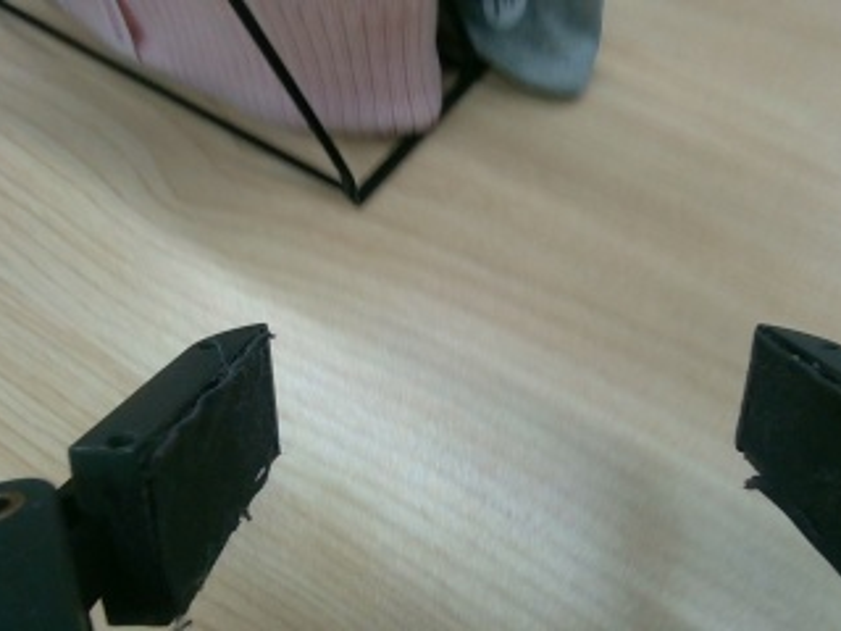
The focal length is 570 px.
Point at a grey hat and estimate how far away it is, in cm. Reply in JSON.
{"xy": [534, 35], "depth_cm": 18.3}
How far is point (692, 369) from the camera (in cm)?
13.9
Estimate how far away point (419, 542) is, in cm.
12.2
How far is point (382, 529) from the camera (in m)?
0.124
